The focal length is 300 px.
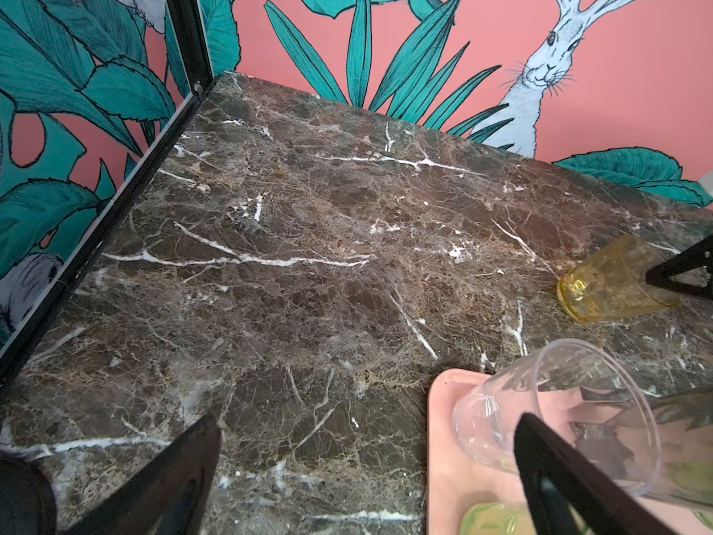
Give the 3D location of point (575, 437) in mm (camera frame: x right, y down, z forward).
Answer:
(166, 120, 226)

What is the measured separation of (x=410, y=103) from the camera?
511 mm

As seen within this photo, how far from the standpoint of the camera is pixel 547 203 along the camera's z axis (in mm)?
490

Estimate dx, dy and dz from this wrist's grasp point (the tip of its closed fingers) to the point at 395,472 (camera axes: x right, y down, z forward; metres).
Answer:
(0.033, 0.125, 0.180)

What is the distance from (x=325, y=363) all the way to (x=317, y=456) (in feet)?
0.248

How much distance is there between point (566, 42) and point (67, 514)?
716mm

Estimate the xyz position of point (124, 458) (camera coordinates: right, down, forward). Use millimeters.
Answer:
(-183, 141, 247)

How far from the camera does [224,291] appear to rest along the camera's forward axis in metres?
0.324

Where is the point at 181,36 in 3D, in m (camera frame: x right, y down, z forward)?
(-0.264, -0.327, 0.451)

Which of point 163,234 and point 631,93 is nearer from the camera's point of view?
point 163,234

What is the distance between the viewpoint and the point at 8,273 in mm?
293

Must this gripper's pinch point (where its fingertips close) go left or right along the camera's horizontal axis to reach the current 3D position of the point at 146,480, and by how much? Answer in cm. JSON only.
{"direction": "left", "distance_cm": 4.9}

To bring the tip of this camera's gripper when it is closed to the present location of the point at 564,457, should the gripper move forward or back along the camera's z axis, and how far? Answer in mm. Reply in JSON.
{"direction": "back", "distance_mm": 22}

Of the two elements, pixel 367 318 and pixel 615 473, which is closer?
pixel 615 473

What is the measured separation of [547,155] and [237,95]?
557 millimetres

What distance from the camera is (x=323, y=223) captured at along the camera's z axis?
38.9cm

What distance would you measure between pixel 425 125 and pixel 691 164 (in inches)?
19.30

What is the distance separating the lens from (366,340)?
0.328 metres

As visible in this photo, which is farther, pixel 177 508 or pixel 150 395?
pixel 150 395

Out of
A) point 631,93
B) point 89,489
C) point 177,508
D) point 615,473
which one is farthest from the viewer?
point 631,93

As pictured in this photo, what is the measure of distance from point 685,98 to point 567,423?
544mm

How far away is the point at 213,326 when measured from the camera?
0.306m

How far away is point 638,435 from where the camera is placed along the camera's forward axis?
189 mm

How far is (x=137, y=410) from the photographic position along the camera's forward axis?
0.864ft

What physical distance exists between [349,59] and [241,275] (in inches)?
14.28

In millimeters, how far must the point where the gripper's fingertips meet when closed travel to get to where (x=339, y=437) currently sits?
209

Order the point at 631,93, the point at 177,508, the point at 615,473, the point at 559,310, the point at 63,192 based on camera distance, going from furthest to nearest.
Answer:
the point at 631,93
the point at 559,310
the point at 63,192
the point at 615,473
the point at 177,508
